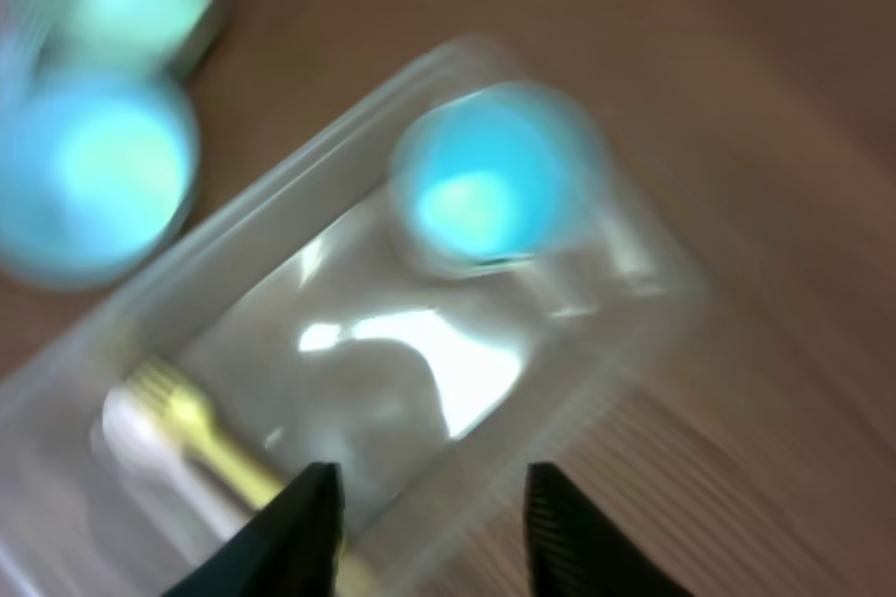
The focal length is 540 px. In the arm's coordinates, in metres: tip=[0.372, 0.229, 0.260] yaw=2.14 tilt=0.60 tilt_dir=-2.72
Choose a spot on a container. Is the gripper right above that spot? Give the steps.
Container: at (382, 367)
Spot straight below the gripper: (384, 415)
Offset right in the picture ≈ -0.003 m
Offset up in the picture ≈ 0.031 m
Picture right, in the arm's axes = (cos(yaw), sin(yaw)) = (cos(2.14), sin(2.14)) = (-0.539, 0.842)
Picture up, in the arm's axes = (-sin(yaw), cos(yaw)) = (-0.842, -0.539)
Move = offset right × picture right + offset up × picture up = -0.003 × (-0.539, 0.842) + 0.031 × (-0.842, -0.539) = (-0.024, -0.019) m
Target = tip + move = (0.372, 0.229) + (-0.024, -0.019) = (0.348, 0.210) m
Length of the move = √((-0.024)² + (-0.019)²) = 0.031 m
Lined up (within 0.02 m)? 0.031 ≥ 0.02, so no
